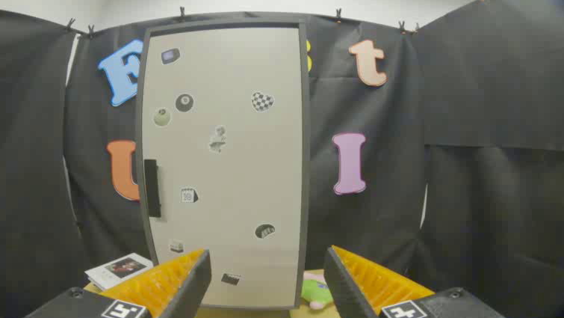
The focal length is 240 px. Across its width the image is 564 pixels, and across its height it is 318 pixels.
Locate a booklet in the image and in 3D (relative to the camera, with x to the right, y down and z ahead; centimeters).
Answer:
(119,269), at (-55.1, 44.4, 59.9)

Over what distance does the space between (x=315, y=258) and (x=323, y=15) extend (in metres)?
1.42

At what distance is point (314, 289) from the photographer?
706 millimetres

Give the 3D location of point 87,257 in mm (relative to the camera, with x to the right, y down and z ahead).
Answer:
(-1016, 610, 840)

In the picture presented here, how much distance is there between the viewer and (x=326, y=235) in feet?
3.62

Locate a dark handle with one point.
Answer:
(152, 188)

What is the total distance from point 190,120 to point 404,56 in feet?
3.88

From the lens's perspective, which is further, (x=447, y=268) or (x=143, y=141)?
(x=447, y=268)

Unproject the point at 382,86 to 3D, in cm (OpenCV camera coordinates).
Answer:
(49.9, -40.6, 106.5)

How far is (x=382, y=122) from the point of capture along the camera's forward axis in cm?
106.9

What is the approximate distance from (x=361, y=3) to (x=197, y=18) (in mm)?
935

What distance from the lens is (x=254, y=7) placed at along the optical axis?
102.7 centimetres

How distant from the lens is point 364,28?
3.422 ft

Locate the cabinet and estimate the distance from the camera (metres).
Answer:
(225,163), 0.428 metres

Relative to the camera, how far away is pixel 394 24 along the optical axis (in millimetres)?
1084

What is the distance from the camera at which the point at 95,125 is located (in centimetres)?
88.2

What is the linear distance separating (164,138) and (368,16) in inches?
51.64

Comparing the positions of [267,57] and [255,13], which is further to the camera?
[255,13]

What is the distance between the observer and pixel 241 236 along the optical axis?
1.442 ft
